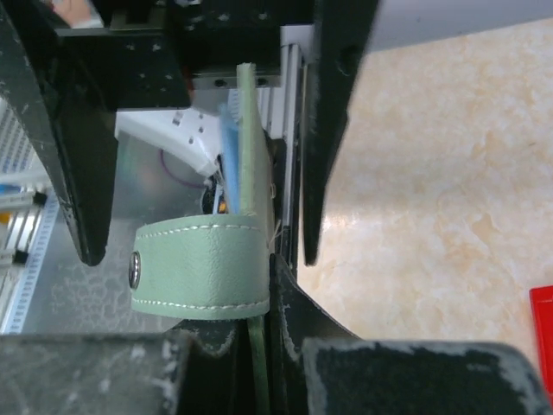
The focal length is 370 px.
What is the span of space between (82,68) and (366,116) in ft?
1.63

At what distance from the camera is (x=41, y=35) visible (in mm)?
127

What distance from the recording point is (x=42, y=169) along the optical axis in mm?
653

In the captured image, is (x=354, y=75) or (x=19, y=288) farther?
(x=19, y=288)

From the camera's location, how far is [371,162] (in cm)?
55.5

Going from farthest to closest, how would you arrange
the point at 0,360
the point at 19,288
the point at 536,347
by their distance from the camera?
1. the point at 19,288
2. the point at 536,347
3. the point at 0,360

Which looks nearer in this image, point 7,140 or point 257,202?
point 257,202

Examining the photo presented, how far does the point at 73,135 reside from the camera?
0.470ft

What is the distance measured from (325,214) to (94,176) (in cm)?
41.5

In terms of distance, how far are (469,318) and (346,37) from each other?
0.42 m

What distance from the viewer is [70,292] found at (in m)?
0.63

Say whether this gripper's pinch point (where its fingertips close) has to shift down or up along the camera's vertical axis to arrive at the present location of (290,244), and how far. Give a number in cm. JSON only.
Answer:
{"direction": "down", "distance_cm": 3.2}

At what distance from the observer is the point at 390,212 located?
51.6 centimetres

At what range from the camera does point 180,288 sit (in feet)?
0.26

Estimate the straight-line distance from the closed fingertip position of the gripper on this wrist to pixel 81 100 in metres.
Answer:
0.10

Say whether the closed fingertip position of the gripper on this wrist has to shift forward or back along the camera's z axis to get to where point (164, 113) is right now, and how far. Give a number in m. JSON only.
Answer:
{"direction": "forward", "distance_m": 0.273}

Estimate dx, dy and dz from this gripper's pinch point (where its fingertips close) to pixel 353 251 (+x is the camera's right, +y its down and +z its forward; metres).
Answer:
(0.110, 0.038, 0.362)

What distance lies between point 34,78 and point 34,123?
0.02m

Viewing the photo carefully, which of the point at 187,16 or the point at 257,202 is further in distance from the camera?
the point at 187,16

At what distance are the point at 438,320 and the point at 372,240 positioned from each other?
127 millimetres

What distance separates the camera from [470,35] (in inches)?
23.14

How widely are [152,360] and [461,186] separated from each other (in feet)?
1.76

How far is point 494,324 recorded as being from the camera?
16.70 inches

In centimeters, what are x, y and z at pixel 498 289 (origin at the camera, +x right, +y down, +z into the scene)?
(26.2, 9.6, 43.7)

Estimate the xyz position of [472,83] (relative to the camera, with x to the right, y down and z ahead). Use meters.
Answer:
(0.290, -0.184, 0.554)

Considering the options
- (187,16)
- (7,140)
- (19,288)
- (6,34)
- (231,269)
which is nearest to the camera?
(231,269)

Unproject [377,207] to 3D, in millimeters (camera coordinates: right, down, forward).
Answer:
(141, -1, 526)
